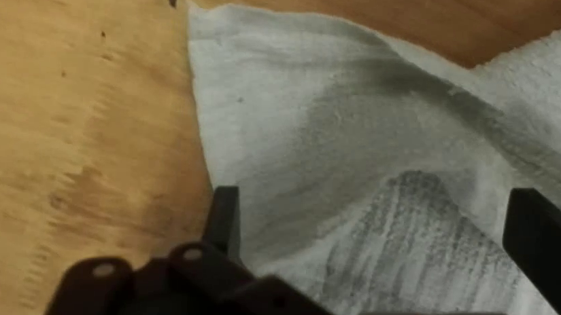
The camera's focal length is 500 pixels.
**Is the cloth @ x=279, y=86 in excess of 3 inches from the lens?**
Yes.

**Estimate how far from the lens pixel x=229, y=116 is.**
179 millimeters.

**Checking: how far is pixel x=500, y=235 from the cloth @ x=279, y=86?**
96 millimeters.

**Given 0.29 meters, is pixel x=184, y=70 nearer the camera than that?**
Yes.

